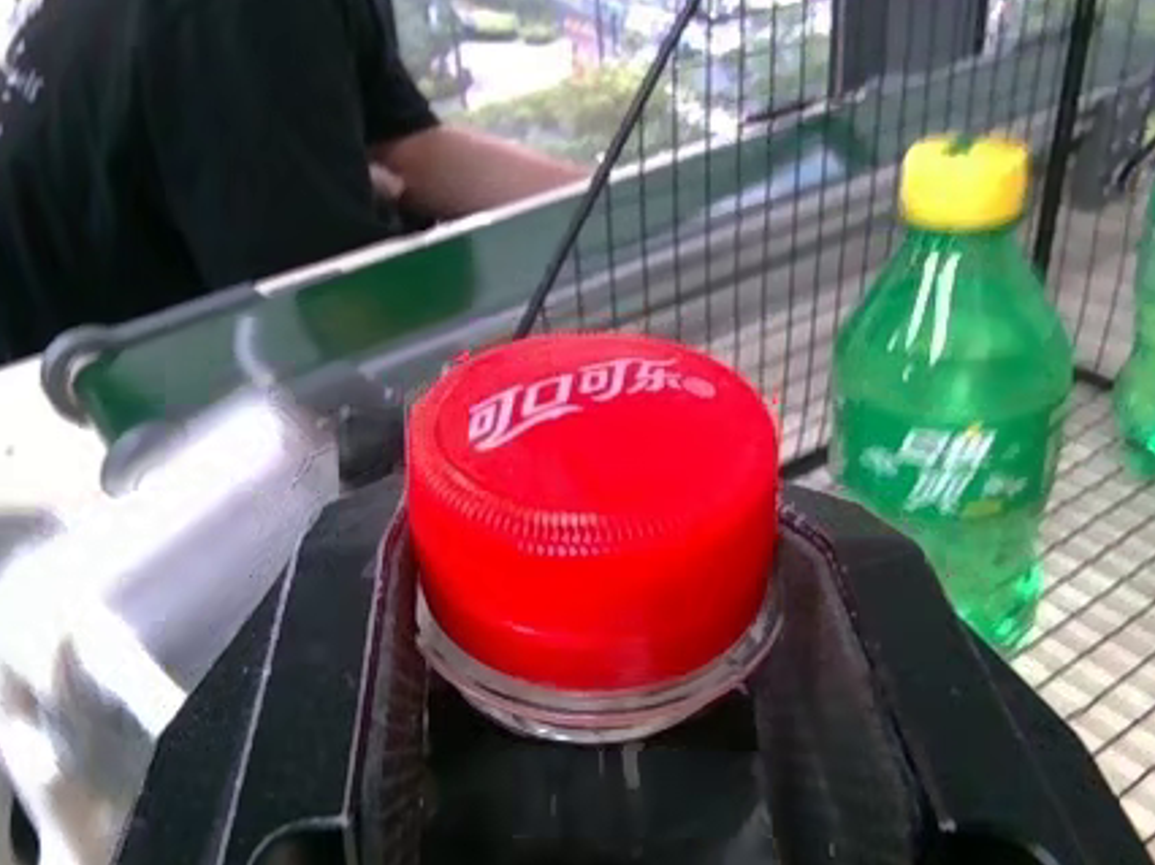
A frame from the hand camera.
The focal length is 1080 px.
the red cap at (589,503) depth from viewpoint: 7.3 centimeters.
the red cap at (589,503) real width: 2.7 centimeters.
